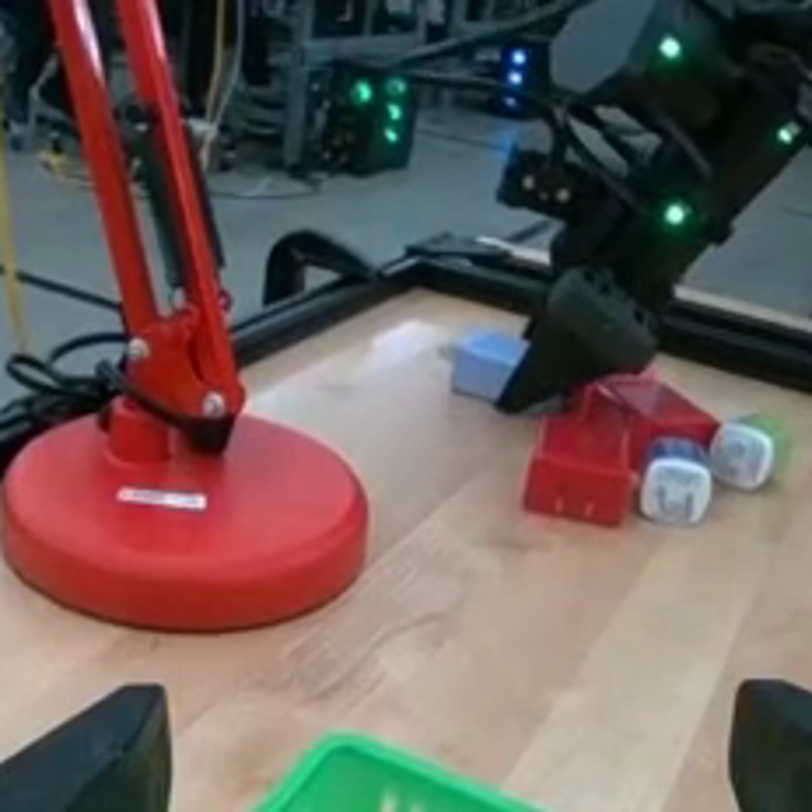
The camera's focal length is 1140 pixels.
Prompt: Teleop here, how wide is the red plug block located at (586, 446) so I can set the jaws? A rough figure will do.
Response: The red plug block located at (586, 446): about 4 centimeters.

